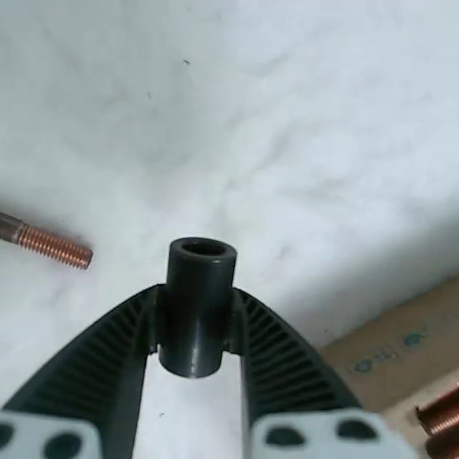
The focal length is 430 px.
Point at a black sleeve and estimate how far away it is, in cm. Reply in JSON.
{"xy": [199, 304], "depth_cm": 11.9}
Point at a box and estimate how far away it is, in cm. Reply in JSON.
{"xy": [426, 345], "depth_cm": 16.8}
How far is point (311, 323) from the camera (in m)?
0.19
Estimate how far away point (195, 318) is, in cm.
12.0
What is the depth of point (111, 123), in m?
0.17
